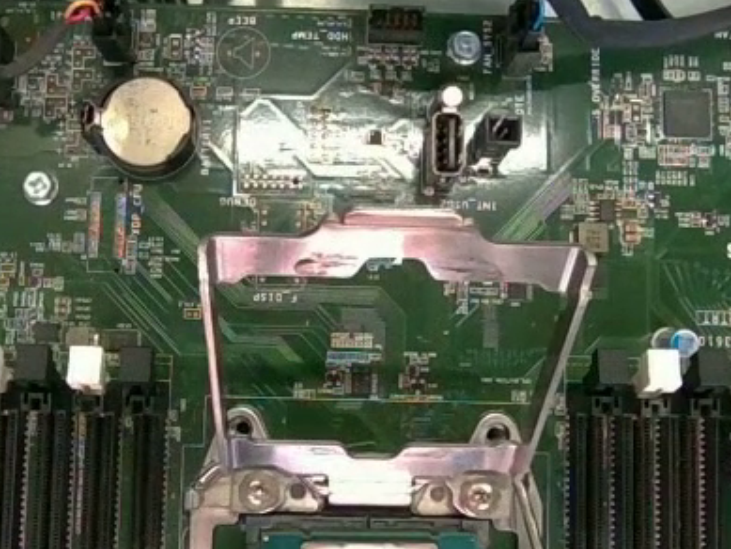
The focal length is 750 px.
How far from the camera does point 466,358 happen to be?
0.165m

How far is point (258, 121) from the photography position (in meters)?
0.170

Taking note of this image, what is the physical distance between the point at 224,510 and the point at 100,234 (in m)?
0.066

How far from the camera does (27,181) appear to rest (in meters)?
0.163

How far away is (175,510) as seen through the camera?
0.504ft

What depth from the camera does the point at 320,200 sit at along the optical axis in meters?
0.168

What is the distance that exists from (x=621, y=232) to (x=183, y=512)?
4.52 inches

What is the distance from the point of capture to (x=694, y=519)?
158 millimetres

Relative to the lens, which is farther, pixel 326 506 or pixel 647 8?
pixel 647 8

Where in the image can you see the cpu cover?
(386,258)

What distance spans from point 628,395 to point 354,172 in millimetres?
77

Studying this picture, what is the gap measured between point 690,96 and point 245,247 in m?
0.119

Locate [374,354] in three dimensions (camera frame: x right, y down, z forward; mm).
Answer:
(2, 18, 164)

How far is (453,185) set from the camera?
16.7 cm

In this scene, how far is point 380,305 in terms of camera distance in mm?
166

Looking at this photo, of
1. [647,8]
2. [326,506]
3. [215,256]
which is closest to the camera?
[215,256]

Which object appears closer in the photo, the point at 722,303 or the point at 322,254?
the point at 322,254

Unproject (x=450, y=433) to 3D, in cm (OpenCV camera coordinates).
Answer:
(1.8, 3.5, 16.2)
